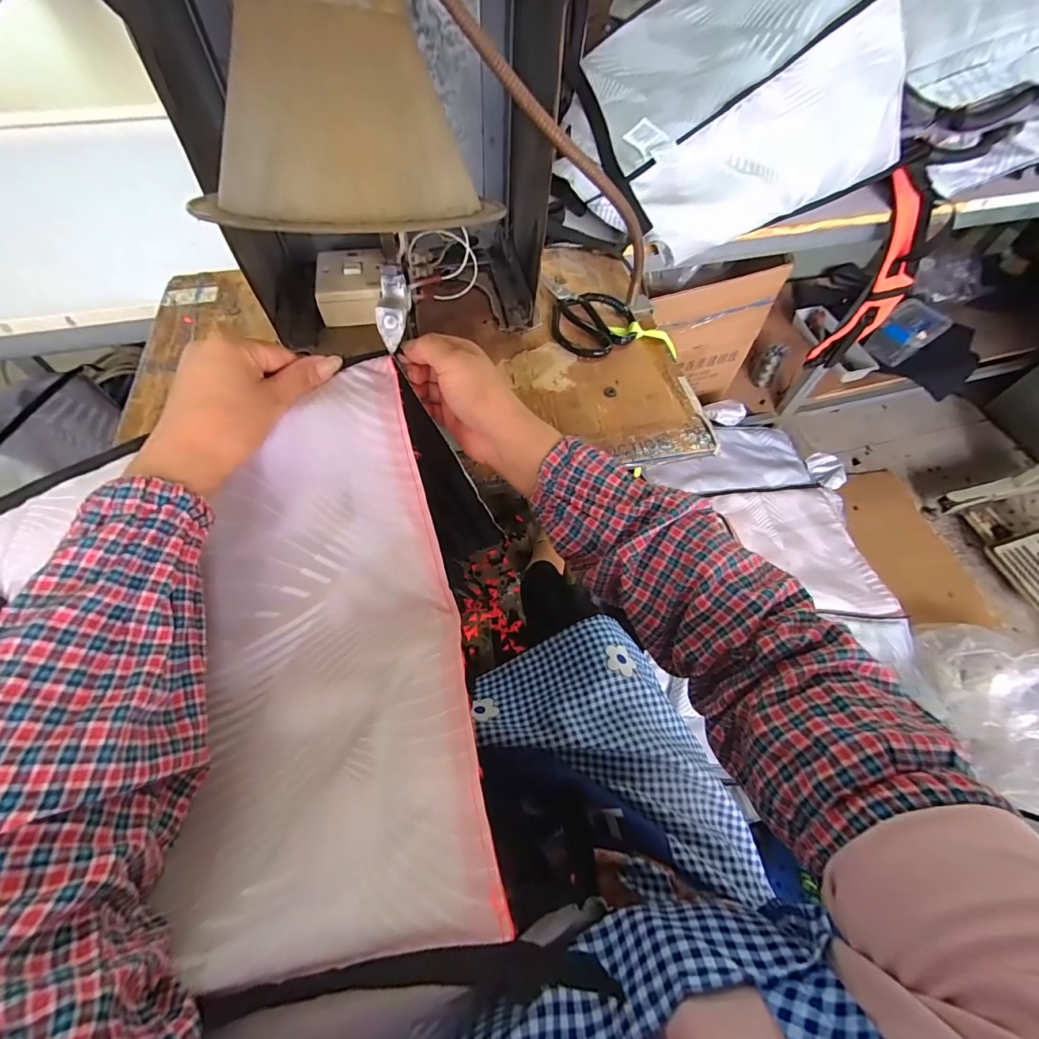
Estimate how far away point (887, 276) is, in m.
0.82
